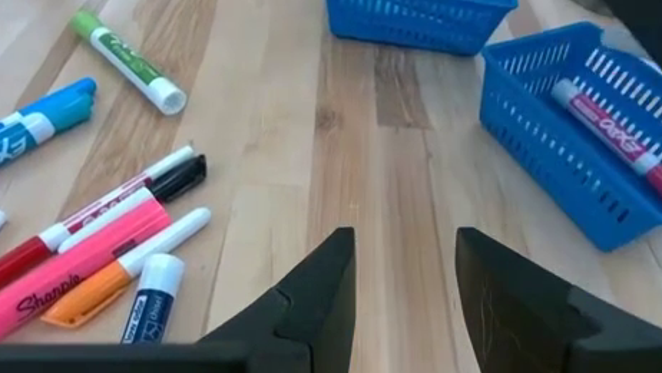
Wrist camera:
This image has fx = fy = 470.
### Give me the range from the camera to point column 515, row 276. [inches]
3.0

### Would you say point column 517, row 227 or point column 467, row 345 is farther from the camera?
point column 517, row 227

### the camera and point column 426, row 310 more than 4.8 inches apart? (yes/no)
Yes

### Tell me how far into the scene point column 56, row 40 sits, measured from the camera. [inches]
13.7

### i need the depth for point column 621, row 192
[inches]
9.3

